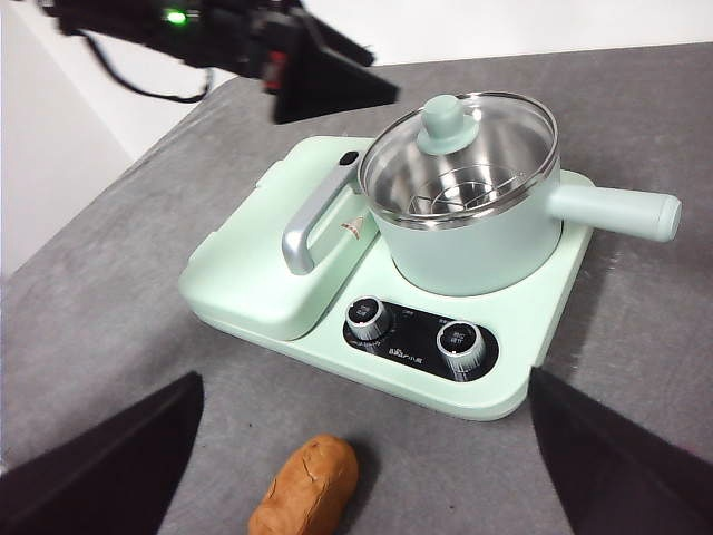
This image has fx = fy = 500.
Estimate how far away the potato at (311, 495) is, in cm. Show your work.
Real size: about 5.8 cm
Opposite edges: (277, 474), (342, 515)
Size in pixels = sqrt((342 - 277)^2 + (515 - 474)^2) = 77 px
Distance from the camera = focal length * real size / size in pixels = 500 * 5.8 / 77 = 37.7 cm
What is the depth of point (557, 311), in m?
0.384
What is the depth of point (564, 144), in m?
0.581
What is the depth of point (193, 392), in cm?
11.6
